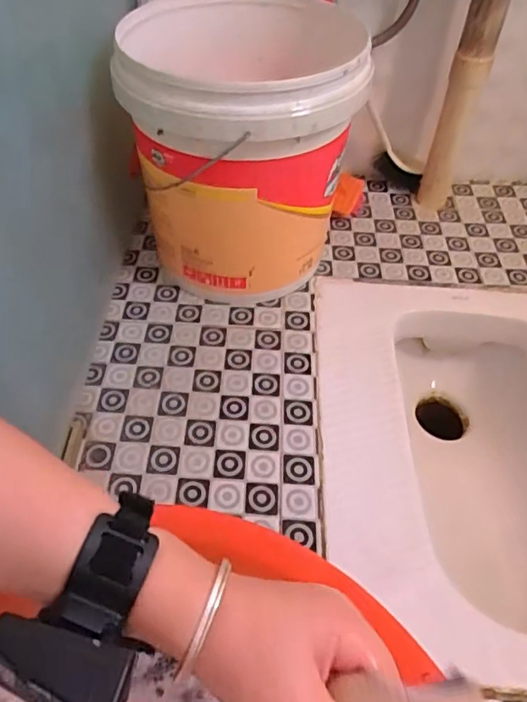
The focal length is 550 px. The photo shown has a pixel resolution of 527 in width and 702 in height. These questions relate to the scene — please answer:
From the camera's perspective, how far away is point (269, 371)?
2.327ft

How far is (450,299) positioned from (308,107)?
1.230 ft

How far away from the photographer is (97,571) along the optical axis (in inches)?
11.07

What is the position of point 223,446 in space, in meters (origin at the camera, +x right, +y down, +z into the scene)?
(-0.046, 0.107, 0.637)

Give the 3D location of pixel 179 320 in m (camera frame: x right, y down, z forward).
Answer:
(-0.116, -0.043, 0.753)

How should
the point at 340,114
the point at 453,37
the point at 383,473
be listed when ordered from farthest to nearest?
the point at 453,37, the point at 383,473, the point at 340,114

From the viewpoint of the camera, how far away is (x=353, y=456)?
0.647 metres

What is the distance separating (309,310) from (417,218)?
26.7cm

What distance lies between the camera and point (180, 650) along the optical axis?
0.934ft

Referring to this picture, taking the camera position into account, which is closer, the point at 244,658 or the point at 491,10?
the point at 244,658

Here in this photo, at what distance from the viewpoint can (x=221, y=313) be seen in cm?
75.5

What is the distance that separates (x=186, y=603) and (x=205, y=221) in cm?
47.1

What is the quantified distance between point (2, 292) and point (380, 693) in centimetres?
55.6

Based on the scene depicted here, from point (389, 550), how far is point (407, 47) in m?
0.665

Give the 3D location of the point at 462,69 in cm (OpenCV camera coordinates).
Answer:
(26.4, -37.4, 71.8)

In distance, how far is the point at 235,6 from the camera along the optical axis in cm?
64.3

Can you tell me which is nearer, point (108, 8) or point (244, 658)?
point (244, 658)

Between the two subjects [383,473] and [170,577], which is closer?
[170,577]

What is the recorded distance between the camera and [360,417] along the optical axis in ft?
2.220

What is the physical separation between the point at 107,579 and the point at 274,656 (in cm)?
8.9

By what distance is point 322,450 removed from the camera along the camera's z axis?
0.644 m

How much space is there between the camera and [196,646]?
0.285 meters

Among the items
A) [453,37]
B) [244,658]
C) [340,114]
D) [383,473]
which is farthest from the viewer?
[453,37]
